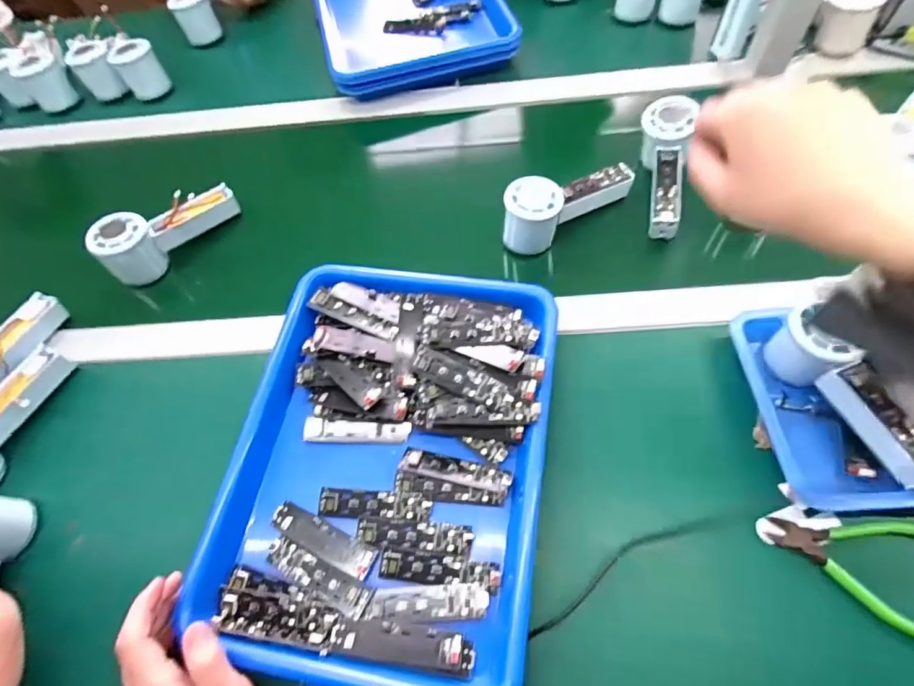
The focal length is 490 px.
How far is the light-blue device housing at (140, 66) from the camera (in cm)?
70.0
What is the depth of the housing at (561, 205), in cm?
51.8
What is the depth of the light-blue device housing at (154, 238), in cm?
54.6
